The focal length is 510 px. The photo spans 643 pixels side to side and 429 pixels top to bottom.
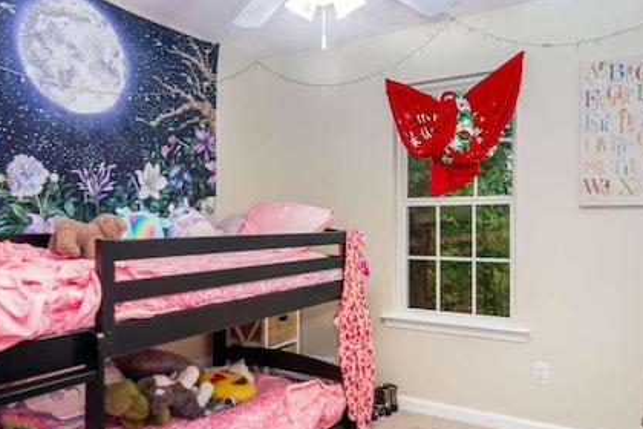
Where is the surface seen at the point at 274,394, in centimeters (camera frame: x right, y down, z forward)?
(-25, 95, 266)

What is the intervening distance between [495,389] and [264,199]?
2051 millimetres

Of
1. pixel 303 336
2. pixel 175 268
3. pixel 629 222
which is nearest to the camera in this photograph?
pixel 175 268

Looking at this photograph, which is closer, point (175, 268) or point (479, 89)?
point (175, 268)

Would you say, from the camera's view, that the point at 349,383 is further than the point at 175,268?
Yes

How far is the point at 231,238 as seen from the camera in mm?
2121

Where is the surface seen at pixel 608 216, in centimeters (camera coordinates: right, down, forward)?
(150, 1, 261)

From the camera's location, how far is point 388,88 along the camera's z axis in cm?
324

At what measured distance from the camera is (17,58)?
2.47 meters

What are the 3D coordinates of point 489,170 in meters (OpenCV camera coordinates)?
(1.01, -0.26, 3.03)

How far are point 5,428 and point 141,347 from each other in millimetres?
739

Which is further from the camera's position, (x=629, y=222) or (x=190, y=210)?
(x=190, y=210)

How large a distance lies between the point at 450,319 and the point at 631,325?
0.97 m

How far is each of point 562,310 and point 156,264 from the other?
212 cm

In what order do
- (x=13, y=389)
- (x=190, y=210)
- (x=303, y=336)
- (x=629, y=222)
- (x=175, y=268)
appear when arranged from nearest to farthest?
(x=13, y=389) < (x=175, y=268) < (x=629, y=222) < (x=190, y=210) < (x=303, y=336)

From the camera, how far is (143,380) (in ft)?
7.84

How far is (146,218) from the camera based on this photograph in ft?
8.43

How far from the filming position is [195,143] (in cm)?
344

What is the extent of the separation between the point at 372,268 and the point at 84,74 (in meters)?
2.05

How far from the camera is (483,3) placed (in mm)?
2864

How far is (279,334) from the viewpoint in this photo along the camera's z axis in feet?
11.2

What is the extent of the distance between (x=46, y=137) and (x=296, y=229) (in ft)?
4.50

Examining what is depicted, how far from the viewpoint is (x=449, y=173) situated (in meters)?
3.10
